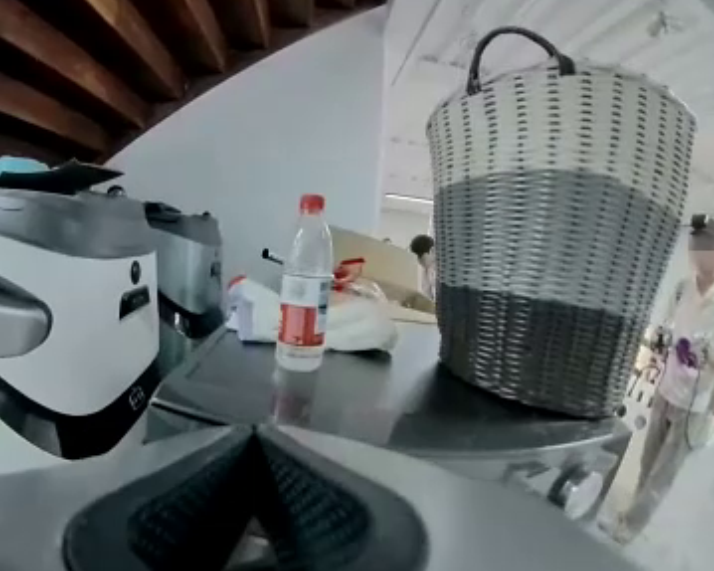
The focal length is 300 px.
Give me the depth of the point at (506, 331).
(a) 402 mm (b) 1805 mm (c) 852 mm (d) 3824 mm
a
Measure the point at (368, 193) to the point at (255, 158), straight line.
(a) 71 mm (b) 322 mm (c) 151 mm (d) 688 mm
d
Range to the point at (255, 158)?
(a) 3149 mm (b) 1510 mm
b
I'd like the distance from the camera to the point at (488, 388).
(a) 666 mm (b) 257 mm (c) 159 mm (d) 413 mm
d
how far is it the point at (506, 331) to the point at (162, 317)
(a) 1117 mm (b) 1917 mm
a
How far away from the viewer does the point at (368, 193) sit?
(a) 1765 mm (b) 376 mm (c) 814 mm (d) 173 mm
a
